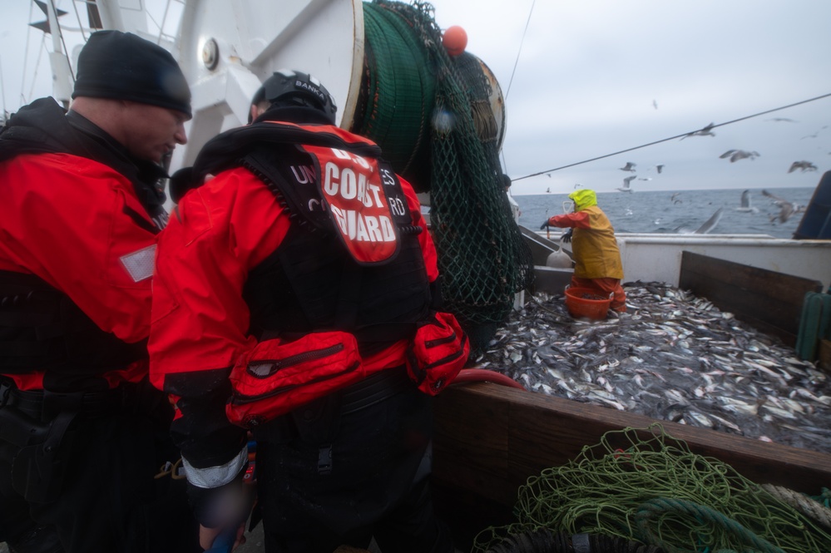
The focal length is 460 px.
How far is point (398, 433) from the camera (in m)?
1.053
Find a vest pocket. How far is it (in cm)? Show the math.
Location: (290, 375)
Edges: (225, 405), (357, 347)
Size in pixels = sqrt((357 - 225)^2 + (405 - 347)^2) = 144 px
Physical size: about 27.8 cm
Depth = focal length * physical size / size in pixels = 460 * 27.8 / 144 = 88.8 cm
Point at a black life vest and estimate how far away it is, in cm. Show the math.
Location: (320, 247)
Edges: (249, 125), (388, 343)
Size in pixels = sqrt((388 - 249)^2 + (343 - 125)^2) = 259 px
Physical size: about 53.1 cm
Depth = focal length * physical size / size in pixels = 460 * 53.1 / 259 = 94.3 cm
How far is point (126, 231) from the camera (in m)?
0.962
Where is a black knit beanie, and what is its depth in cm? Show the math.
Location: (131, 71)
Edges: (78, 56), (190, 90)
Size in pixels = sqrt((190 - 78)^2 + (90 - 56)^2) = 117 px
Physical size: about 26.6 cm
Depth = focal length * physical size / size in pixels = 460 * 26.6 / 117 = 104.6 cm
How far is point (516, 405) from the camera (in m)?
1.291
